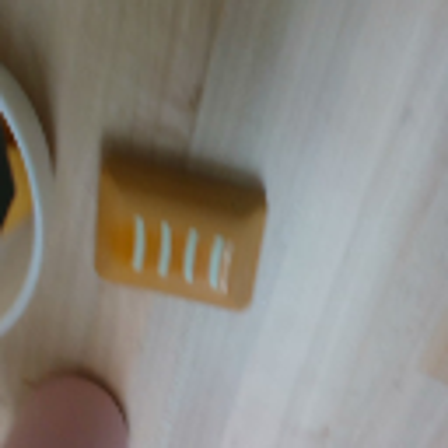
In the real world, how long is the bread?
approximately 8.7 cm
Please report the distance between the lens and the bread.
approximately 22.6 cm
